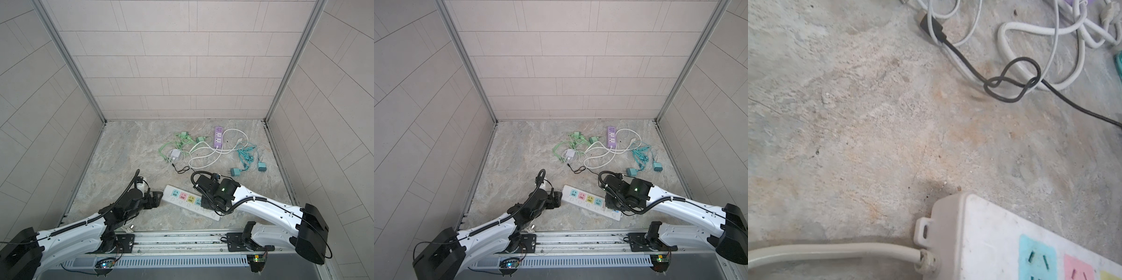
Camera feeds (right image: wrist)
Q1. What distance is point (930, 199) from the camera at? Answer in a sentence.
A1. The z-distance from the camera to point (930, 199) is 16.1 cm.

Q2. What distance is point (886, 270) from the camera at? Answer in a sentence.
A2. The z-distance from the camera to point (886, 270) is 12.6 cm.

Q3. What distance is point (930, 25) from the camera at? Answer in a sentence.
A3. The z-distance from the camera to point (930, 25) is 21.6 cm.

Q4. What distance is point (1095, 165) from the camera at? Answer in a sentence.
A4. The z-distance from the camera to point (1095, 165) is 31.9 cm.

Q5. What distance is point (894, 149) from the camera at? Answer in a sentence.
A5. The z-distance from the camera to point (894, 149) is 15.8 cm.

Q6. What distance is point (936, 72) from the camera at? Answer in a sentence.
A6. The z-distance from the camera to point (936, 72) is 21.0 cm.

